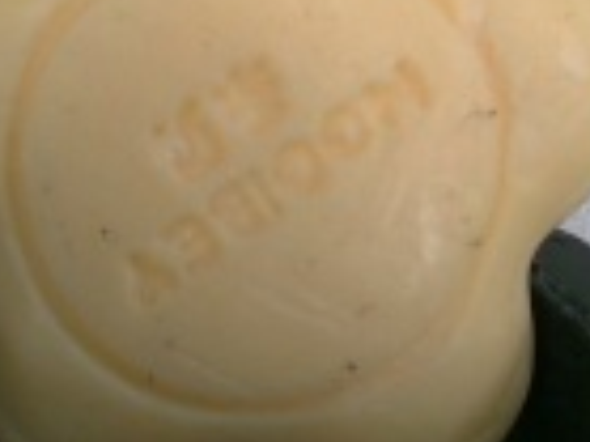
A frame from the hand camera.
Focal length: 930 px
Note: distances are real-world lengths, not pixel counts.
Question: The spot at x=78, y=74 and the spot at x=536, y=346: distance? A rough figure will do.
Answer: They're about 5 centimeters apart.

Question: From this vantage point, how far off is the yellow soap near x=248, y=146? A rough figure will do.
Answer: That's 7 centimeters.

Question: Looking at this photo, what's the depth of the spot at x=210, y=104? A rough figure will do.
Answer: It's roughly 7 centimeters from the lens.

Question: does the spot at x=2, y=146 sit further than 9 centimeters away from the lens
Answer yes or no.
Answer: no

